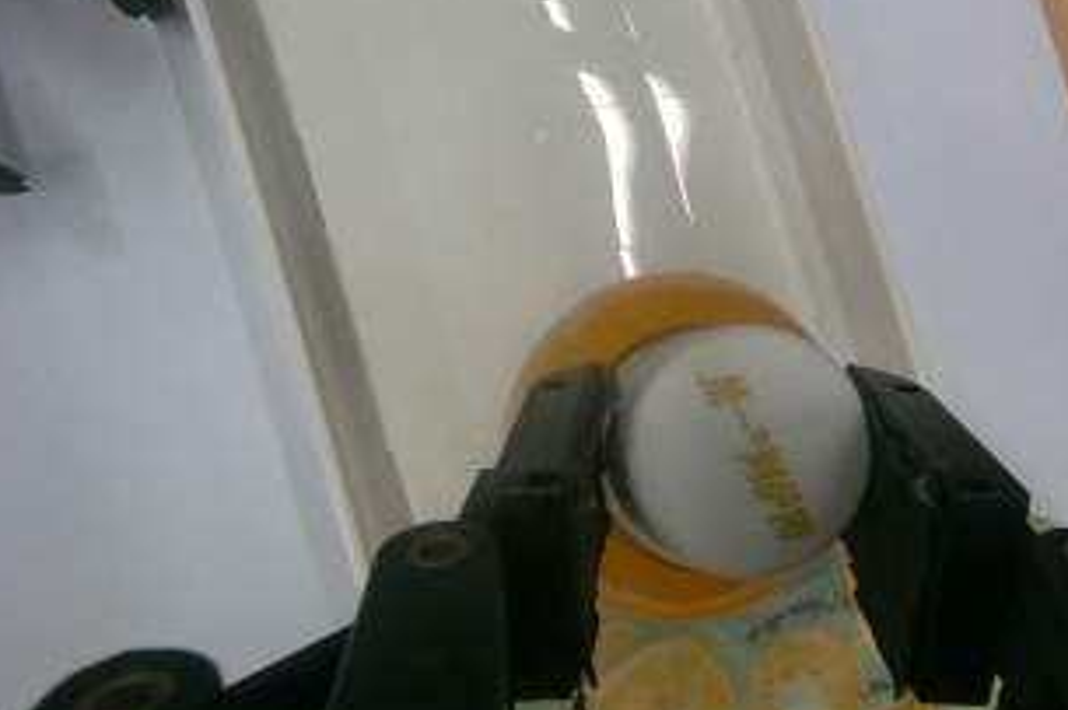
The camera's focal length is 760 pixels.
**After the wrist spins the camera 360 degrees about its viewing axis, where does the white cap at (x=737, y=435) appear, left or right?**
Right

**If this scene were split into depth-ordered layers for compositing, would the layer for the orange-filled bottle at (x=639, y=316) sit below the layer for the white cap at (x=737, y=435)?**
Yes

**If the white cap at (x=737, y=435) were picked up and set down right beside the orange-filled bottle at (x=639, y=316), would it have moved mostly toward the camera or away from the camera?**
Away from the camera

